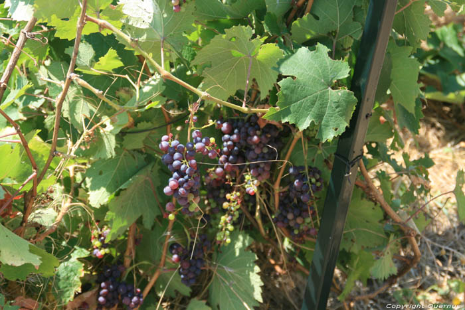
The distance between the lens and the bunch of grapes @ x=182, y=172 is 1083 mm.
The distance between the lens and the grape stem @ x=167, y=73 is 1052 mm.
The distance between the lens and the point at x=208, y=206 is 1370 mm.
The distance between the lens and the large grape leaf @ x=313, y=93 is 1042 mm.
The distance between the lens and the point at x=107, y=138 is 1205 mm.
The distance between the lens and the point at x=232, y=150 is 1221 mm.
